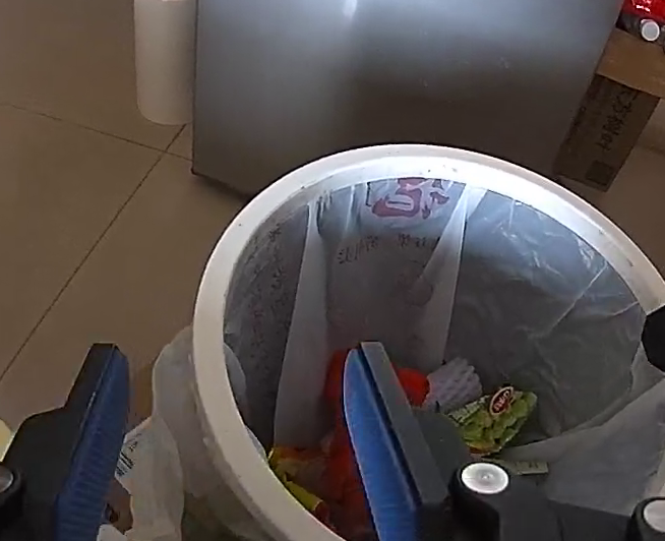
[request] For this image, determine the depth of point (393, 334).
[A] 16.6 inches
[B] 9.2 inches
[reply] [A]
[request] Say how much deeper point (284, 142) sits than point (81, 483).
[A] 18.0 inches
[B] 29.2 inches
[reply] [B]
[request] What distance separates point (602, 193) from the camera?
[A] 24.0 inches
[B] 44.1 inches
[reply] [B]
